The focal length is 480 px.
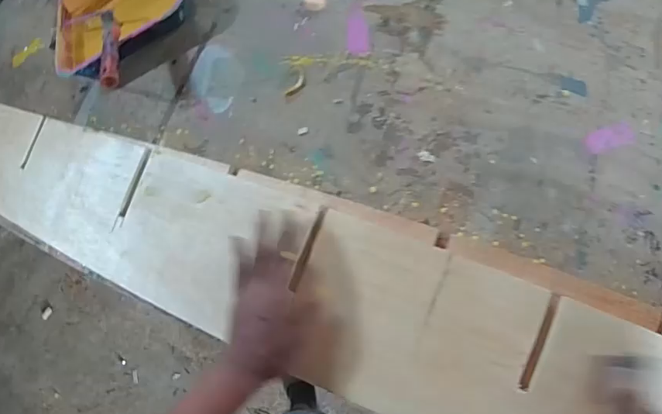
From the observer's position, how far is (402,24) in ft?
2.186

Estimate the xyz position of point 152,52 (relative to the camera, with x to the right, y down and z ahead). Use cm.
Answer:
(-31.1, -27.8, 77.1)

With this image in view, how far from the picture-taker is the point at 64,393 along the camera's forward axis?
1575mm

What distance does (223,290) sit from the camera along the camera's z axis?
57.6 cm

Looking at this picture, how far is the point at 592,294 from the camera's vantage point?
48.7 cm

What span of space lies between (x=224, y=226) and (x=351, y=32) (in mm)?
337

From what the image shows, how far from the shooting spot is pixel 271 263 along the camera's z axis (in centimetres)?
52.9

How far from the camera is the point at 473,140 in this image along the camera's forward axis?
0.596m

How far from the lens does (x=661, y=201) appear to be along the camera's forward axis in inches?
20.14

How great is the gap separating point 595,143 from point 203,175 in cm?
52.3

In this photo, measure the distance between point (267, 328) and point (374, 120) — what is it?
307 millimetres

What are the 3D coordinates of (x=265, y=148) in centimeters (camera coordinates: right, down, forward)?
(-9.2, -8.3, 66.5)

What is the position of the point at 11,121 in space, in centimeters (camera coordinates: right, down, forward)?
(-62.5, -18.8, 77.7)

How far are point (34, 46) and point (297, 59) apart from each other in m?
0.691

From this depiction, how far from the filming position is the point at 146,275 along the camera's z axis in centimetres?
61.4

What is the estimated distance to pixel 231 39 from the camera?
73.3 cm
